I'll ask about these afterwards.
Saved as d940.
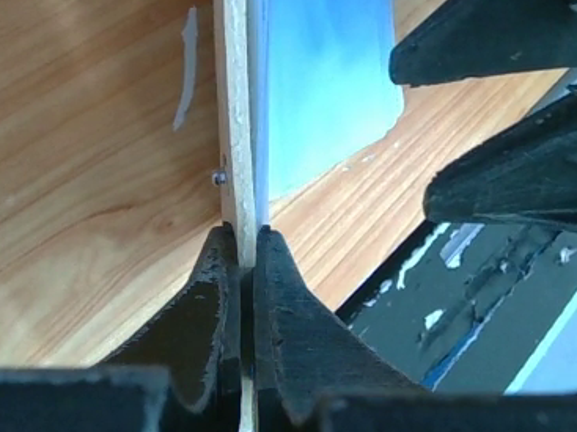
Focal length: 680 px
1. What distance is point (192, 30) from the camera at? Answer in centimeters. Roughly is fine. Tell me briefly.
The distance from the camera to point (192, 30) is 18 centimetres.
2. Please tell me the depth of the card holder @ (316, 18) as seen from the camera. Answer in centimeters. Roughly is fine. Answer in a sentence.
Seen from the camera, the card holder @ (316, 18) lies at a depth of 20 centimetres.
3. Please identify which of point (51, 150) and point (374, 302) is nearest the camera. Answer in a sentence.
Of point (51, 150) and point (374, 302), the shallower in depth is point (51, 150).
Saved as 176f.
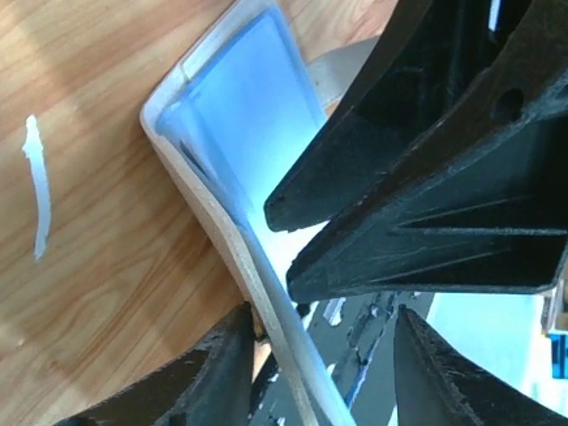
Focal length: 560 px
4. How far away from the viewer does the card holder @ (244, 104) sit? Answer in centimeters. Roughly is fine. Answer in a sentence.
The estimated depth of the card holder @ (244, 104) from the camera is 20 centimetres.
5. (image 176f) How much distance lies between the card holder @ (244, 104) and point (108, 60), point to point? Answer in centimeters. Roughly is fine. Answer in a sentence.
Point (108, 60) lies at a distance from the card holder @ (244, 104) of about 5 centimetres.
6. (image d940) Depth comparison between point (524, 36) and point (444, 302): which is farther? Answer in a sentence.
Depth comparison of point (524, 36) and point (444, 302): the farther is point (444, 302).
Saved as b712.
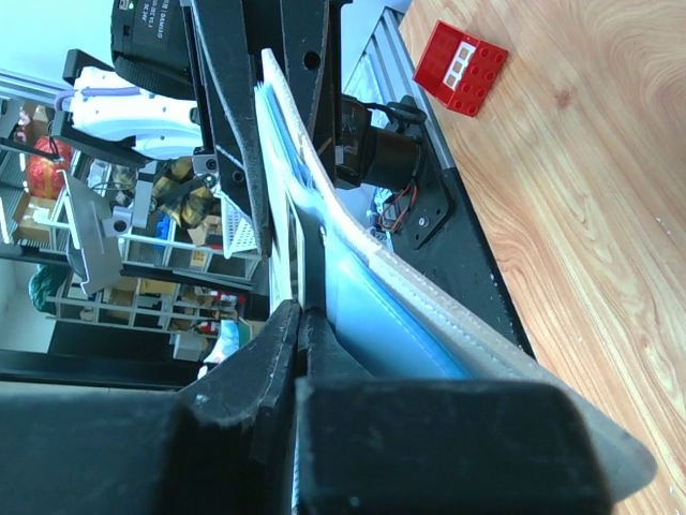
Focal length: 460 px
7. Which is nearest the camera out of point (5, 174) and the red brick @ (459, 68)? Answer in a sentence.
Weighing point (5, 174) against the red brick @ (459, 68) for camera distance, the nearer is the red brick @ (459, 68).
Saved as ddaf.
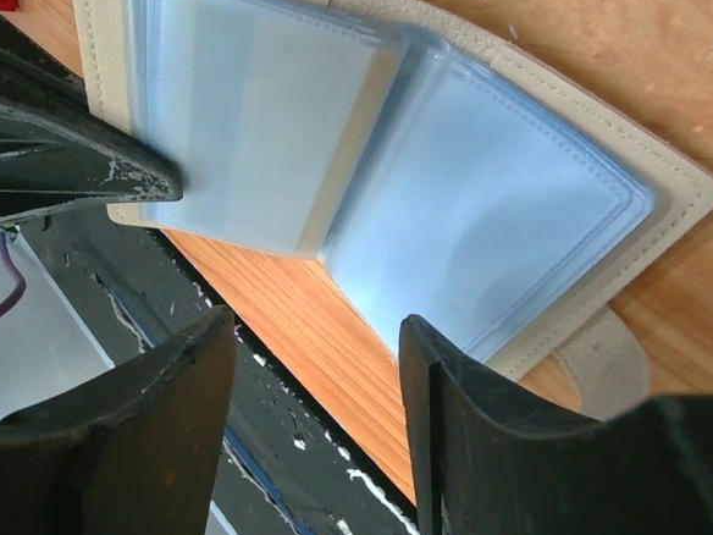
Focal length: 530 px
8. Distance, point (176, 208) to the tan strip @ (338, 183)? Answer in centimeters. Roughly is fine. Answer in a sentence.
The tan strip @ (338, 183) lies at a distance from point (176, 208) of about 5 centimetres.
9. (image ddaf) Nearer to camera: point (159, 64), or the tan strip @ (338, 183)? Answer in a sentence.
When point (159, 64) and the tan strip @ (338, 183) are compared by distance to the camera, the closer is point (159, 64).
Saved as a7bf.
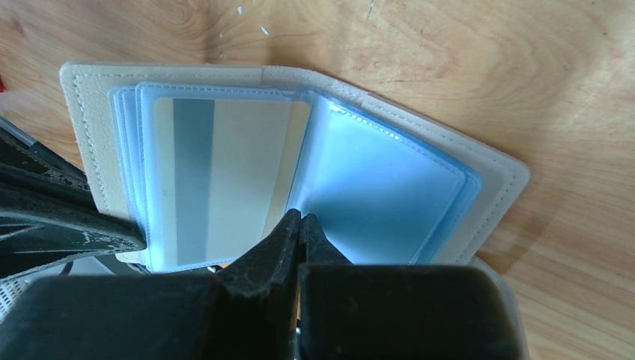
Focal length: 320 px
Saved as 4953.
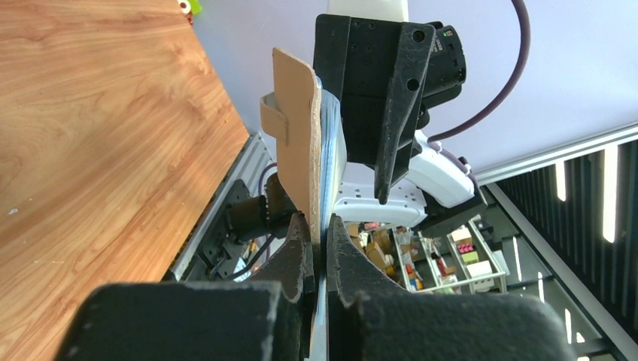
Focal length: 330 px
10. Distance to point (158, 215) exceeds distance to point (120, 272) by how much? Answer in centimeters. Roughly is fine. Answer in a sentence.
Point (158, 215) is more remote from the camera than point (120, 272) by 7 centimetres.
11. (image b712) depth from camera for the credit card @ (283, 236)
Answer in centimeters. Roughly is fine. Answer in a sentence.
The distance from the camera to the credit card @ (283, 236) is 15 centimetres.
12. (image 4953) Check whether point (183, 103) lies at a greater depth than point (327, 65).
yes
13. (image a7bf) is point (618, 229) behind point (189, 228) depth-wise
no
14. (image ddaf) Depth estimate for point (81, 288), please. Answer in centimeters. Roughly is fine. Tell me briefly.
The picture puts point (81, 288) at a depth of 35 centimetres.
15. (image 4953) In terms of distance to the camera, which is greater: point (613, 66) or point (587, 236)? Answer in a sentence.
Of point (613, 66) and point (587, 236), the one sitting further away is point (587, 236).
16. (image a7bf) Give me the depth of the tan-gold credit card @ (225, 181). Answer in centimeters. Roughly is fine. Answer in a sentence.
From the lens, the tan-gold credit card @ (225, 181) is about 13 centimetres away.
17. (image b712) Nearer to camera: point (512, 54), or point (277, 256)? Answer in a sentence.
Of point (512, 54) and point (277, 256), nearest the camera position is point (277, 256).
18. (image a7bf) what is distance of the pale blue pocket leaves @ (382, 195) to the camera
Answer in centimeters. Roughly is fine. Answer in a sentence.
Along the camera's viewing axis, the pale blue pocket leaves @ (382, 195) are 12 centimetres out.
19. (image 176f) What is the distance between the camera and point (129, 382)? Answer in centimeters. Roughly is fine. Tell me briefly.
The scene depth at point (129, 382) is 16 centimetres.
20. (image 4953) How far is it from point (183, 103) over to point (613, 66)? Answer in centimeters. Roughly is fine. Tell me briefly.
The distance of point (183, 103) from point (613, 66) is about 84 centimetres.
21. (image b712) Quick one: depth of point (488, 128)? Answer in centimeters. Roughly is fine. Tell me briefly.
The scene depth at point (488, 128) is 43 centimetres.
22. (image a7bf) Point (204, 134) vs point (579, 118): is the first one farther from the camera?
yes
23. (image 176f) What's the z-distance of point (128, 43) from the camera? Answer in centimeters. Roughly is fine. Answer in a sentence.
Seen from the camera, point (128, 43) lies at a depth of 17 centimetres.
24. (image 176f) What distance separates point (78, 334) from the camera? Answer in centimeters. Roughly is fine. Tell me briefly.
The z-distance from the camera to point (78, 334) is 15 centimetres.
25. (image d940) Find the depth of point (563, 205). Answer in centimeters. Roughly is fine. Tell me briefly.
The camera is separated from point (563, 205) by 17 centimetres.
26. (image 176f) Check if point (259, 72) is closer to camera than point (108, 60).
no
